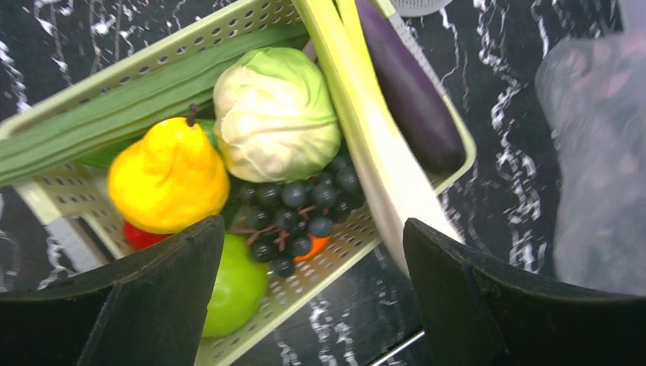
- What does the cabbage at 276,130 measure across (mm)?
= 80
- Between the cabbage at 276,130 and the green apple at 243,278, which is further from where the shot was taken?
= green apple
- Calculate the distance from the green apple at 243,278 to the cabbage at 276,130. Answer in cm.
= 11
